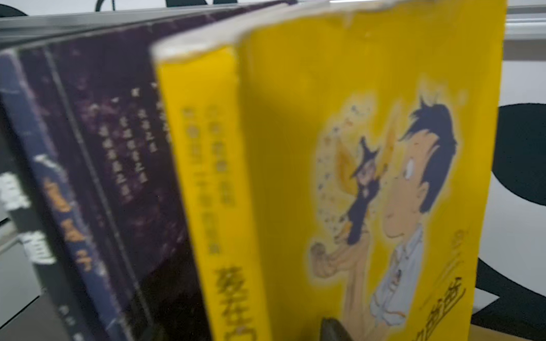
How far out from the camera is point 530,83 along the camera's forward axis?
0.273 metres

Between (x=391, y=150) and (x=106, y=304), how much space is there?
0.099 m

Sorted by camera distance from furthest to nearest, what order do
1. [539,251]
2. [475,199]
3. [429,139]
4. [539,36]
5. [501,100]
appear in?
1. [539,251]
2. [501,100]
3. [539,36]
4. [475,199]
5. [429,139]

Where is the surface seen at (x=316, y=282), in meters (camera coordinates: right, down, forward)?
(0.011, 0.028, 0.099)

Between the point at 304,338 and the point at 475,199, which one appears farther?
the point at 475,199

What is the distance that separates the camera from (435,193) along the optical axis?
0.473ft

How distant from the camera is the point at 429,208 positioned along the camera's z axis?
143 millimetres

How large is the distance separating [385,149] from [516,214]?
0.270m

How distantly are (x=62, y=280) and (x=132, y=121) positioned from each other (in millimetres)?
50

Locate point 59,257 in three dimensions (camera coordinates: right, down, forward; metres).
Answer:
(-0.064, 0.024, 0.101)

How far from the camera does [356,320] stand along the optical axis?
121 millimetres

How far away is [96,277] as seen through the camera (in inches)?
4.03

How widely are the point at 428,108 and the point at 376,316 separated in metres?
0.071

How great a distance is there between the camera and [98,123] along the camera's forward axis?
3.75 inches

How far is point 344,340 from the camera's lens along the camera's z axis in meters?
0.086

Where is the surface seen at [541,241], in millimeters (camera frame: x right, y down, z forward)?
(225, 54, 319)

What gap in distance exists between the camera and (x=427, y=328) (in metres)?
0.172

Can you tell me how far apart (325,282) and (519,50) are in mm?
261

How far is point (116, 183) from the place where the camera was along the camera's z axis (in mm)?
102

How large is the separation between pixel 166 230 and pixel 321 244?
2.12 inches

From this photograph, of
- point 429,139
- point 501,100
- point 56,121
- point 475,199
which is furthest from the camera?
point 501,100

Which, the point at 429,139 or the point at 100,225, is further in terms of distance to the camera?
the point at 429,139

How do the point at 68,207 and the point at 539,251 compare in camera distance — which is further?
the point at 539,251
